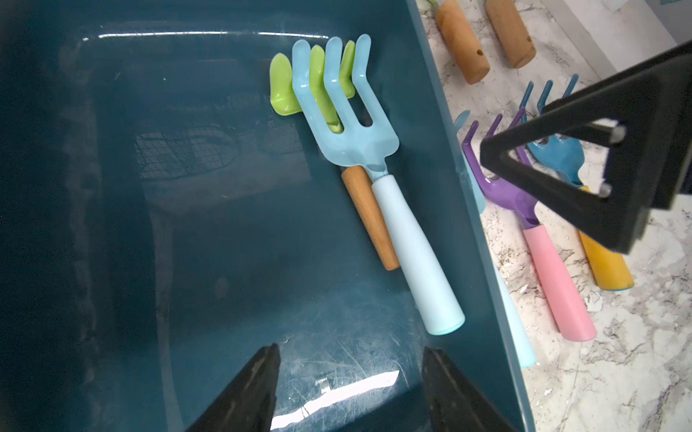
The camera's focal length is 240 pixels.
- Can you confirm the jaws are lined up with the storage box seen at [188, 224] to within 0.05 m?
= No.
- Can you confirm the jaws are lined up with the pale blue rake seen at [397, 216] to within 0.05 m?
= Yes.
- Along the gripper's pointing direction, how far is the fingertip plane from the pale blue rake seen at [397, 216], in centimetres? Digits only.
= 8.7
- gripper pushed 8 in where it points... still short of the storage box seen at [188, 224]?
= No.
